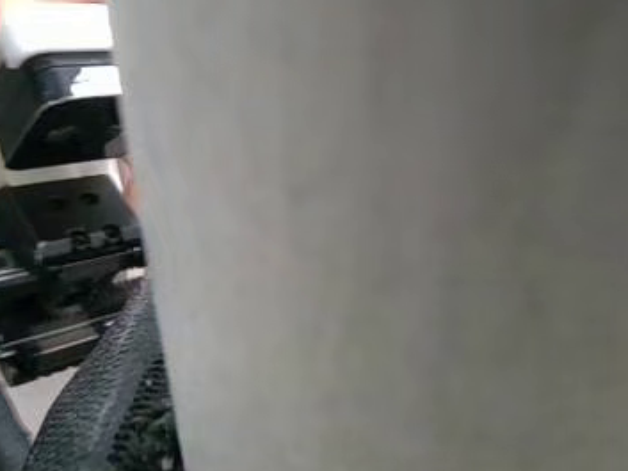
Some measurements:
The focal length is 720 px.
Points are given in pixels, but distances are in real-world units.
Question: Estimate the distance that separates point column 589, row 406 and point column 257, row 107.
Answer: Approximately 32 mm

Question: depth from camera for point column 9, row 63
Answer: Approximately 181 mm

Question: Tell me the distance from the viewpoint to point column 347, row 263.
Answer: Approximately 50 mm

